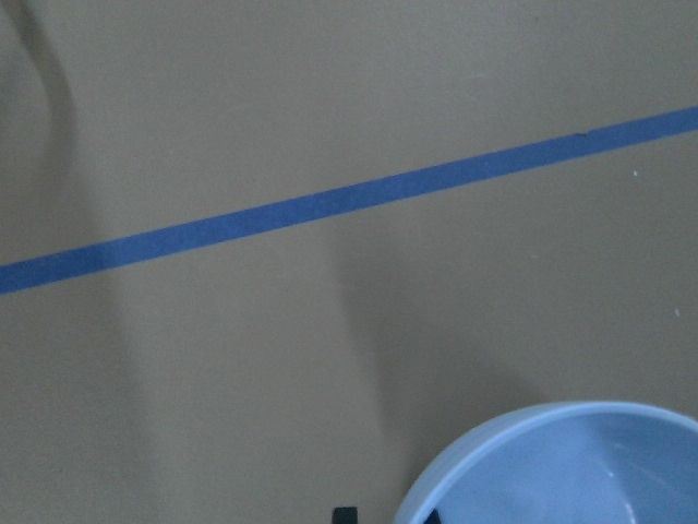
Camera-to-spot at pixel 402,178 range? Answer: 0.199 metres
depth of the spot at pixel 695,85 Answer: 0.219 metres
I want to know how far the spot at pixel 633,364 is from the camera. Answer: 0.208 metres
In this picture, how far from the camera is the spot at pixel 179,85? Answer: 0.190 metres
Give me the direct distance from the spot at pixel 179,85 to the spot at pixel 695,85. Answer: 0.216 metres
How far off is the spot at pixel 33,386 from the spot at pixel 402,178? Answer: 0.155 metres
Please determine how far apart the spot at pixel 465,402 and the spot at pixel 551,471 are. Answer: 0.039 metres
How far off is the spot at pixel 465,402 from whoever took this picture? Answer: 0.197 metres
